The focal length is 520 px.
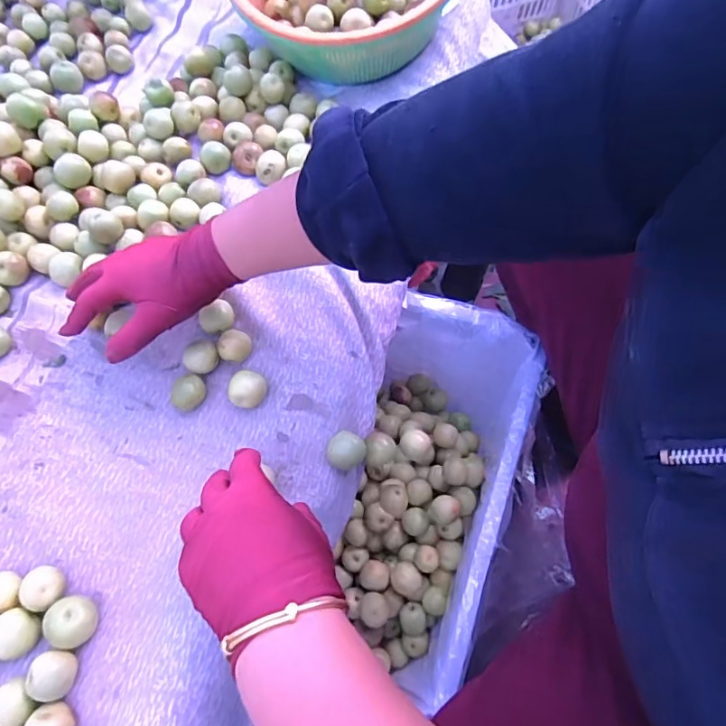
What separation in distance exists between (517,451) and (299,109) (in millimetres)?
443

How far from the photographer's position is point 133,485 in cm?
41.2

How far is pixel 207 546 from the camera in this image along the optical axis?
0.30 metres

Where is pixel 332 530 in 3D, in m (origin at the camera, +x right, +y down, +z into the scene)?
(-0.024, 0.134, 0.415)

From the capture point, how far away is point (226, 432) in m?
0.43

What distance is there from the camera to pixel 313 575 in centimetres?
26.9

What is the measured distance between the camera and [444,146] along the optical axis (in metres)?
0.28

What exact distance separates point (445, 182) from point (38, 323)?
41.1cm

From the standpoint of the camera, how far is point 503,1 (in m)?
1.04

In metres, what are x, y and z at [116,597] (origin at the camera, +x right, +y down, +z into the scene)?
(-0.181, 0.172, 0.379)

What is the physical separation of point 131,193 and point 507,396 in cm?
44.7

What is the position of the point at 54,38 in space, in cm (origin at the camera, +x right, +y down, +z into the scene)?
(-38.1, -40.2, 64.0)

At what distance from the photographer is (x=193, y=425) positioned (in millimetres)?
438

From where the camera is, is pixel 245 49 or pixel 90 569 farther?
pixel 245 49

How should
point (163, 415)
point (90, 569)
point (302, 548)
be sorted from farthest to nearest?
point (163, 415) → point (90, 569) → point (302, 548)

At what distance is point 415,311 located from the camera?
60.7 cm

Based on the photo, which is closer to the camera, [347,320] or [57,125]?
[347,320]

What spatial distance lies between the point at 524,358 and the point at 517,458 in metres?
0.11

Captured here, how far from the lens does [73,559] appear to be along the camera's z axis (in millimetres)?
391

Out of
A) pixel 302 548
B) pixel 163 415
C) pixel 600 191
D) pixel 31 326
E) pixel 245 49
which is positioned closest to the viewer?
pixel 600 191

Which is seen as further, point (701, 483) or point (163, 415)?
point (163, 415)

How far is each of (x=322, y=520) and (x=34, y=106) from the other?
0.51 metres

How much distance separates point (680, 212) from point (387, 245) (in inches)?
6.19
